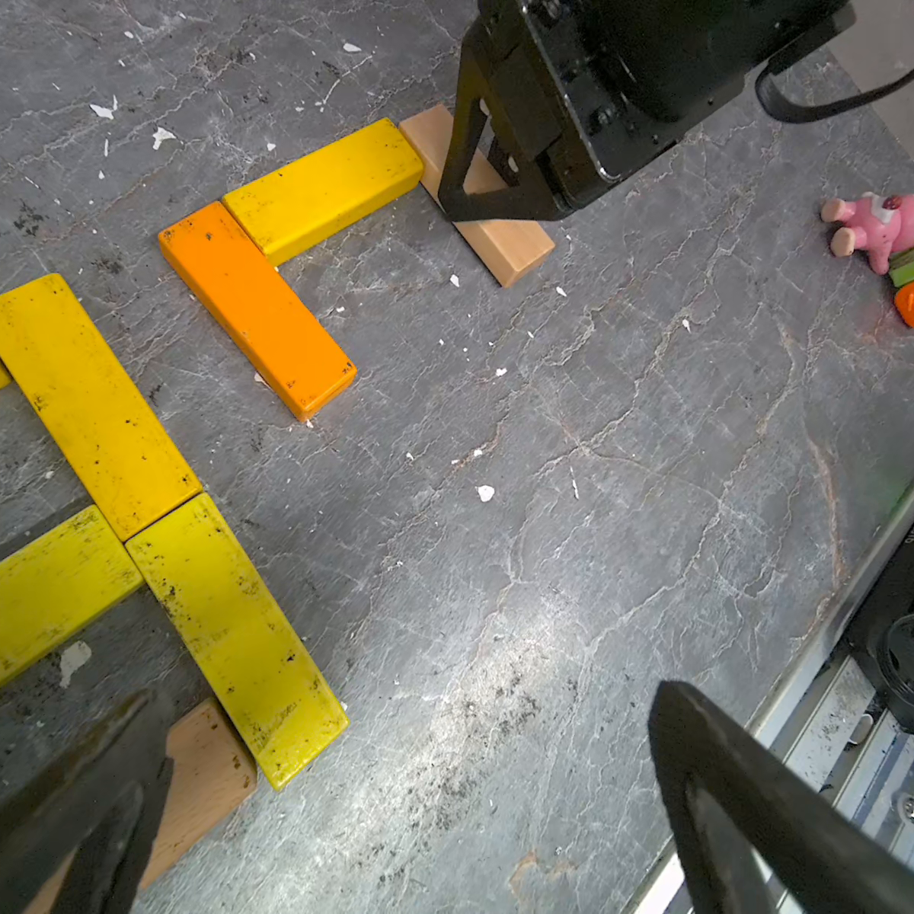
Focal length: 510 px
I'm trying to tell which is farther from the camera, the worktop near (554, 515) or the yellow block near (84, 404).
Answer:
the worktop
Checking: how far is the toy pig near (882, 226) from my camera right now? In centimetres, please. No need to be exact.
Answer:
about 33 centimetres
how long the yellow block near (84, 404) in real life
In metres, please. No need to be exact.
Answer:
about 0.09 metres
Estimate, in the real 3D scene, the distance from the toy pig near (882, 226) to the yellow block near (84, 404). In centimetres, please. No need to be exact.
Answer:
about 45 centimetres
